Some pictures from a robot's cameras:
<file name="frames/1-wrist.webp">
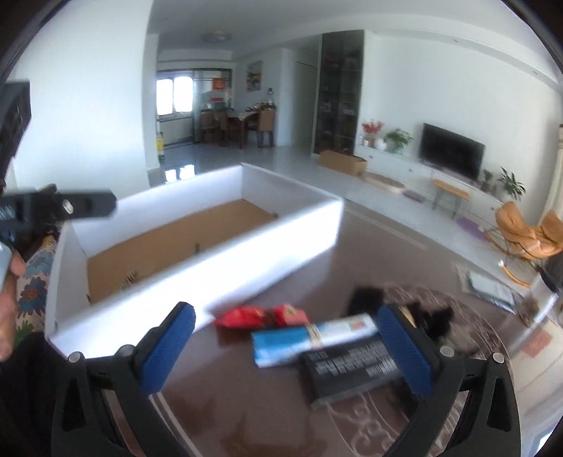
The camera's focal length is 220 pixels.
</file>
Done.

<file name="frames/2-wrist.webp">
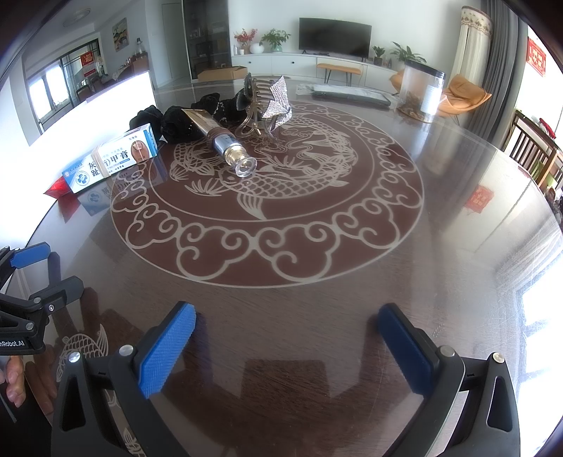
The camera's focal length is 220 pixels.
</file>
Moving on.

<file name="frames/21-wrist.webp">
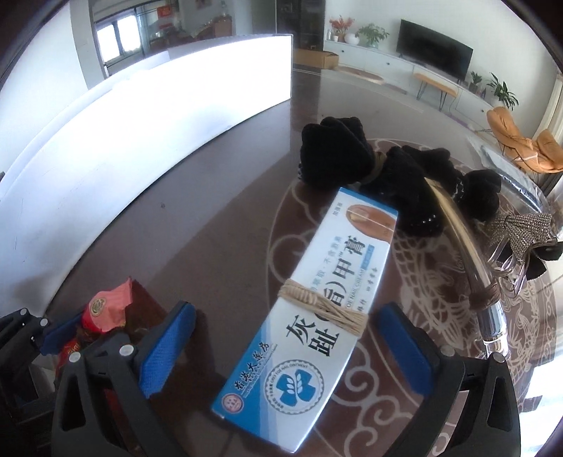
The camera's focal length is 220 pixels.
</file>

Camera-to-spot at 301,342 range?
The photo places the spot at 301,342 at a depth of 83 mm.
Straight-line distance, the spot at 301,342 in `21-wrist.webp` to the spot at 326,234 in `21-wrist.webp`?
The distance separating the spot at 301,342 in `21-wrist.webp` and the spot at 326,234 in `21-wrist.webp` is roughly 56 mm.
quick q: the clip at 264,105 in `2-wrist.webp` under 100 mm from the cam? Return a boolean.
false
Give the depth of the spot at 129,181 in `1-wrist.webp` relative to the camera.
The estimated depth of the spot at 129,181 in `1-wrist.webp` from the camera is 1594 mm.
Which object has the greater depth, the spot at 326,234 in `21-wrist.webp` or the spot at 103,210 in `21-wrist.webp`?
In terms of distance to the camera, between the spot at 326,234 in `21-wrist.webp` and the spot at 103,210 in `21-wrist.webp` the larger belongs to the spot at 103,210 in `21-wrist.webp`.
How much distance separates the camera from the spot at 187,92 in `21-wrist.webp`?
The camera depth at the spot at 187,92 in `21-wrist.webp` is 142 mm.
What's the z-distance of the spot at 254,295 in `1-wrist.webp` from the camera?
The z-distance from the camera to the spot at 254,295 in `1-wrist.webp` is 308 mm.
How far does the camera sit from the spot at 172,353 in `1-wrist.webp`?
Seen from the camera, the spot at 172,353 in `1-wrist.webp` lies at a depth of 80 mm.
